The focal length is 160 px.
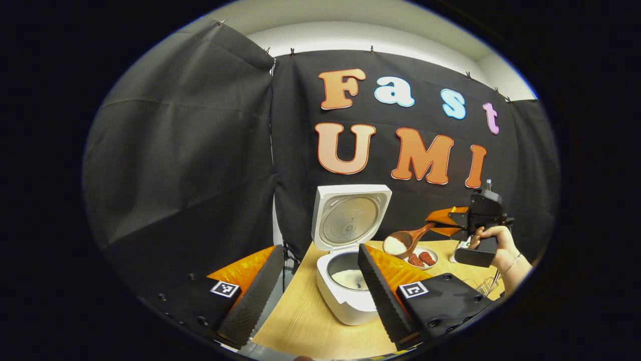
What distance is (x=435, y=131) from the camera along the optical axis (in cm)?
64.6

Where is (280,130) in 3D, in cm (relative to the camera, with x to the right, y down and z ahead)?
(-22.6, -32.1, 84.6)

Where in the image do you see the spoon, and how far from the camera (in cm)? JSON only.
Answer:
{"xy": [405, 239], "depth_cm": 28.7}

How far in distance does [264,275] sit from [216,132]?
0.598 m

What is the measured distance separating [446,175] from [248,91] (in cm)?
114.9

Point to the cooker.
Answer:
(345, 286)

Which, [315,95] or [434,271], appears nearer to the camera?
[434,271]

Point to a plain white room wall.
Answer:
(350,38)

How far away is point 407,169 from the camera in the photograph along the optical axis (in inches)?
28.76

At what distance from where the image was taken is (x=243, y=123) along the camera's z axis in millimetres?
624

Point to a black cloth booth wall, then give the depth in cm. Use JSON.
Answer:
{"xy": [190, 150], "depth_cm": 38.7}

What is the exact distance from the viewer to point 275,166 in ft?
3.003

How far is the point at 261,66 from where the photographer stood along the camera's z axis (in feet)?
2.165

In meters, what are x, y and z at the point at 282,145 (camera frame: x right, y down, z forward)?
(-0.215, -0.228, 0.869)

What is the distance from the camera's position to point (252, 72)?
1.986ft

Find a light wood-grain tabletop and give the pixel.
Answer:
(305,321)

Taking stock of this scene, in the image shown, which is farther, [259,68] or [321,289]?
[259,68]

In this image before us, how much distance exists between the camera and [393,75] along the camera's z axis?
0.637m

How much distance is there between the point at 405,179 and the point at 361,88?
59.0 cm

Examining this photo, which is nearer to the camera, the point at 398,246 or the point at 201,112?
the point at 398,246

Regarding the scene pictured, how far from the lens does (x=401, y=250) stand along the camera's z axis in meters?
0.276

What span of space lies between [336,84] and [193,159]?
0.793 m
